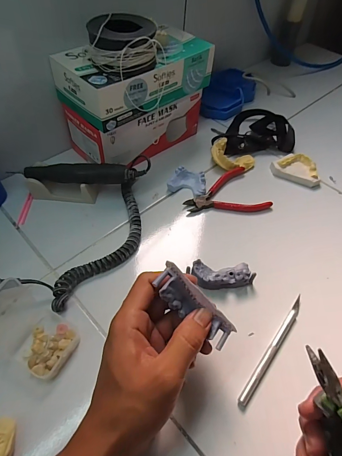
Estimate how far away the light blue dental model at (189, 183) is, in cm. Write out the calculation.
Opposite edges: (167, 182), (205, 181)
Actual size parallel to the image plane ≈ 5.9 cm
Apparent size = √((205 − 167)² + (182 − 181)²) = 38 px
Focal length ≈ 300 px
Depth = focal length × actual size ÷ apparent size = 300 × 5.9 ÷ 38 = 46.6 cm
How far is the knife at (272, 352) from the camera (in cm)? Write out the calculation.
Opposite edges: (300, 303), (239, 408)
Actual size parallel to the image plane ≈ 12.8 cm
Apparent size = √((300 − 239)² + (408 − 303)²) = 121 px
Depth = focal length × actual size ÷ apparent size = 300 × 12.8 ÷ 121 = 31.7 cm
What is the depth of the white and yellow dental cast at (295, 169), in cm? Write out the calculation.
Opposite edges: (270, 164), (320, 180)
Actual size parallel to the image plane ≈ 8.6 cm
Apparent size = √((320 − 270)² + (180 − 164)²) = 52 px
Depth = focal length × actual size ÷ apparent size = 300 × 8.6 ÷ 52 = 49.6 cm
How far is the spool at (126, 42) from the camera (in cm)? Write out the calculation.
Opposite edges: (86, 48), (157, 48)
Actual size parallel to the image plane ≈ 8.9 cm
Apparent size = 157 − 86 = 71 px
Depth = focal length × actual size ÷ apparent size = 300 × 8.9 ÷ 71 = 37.6 cm
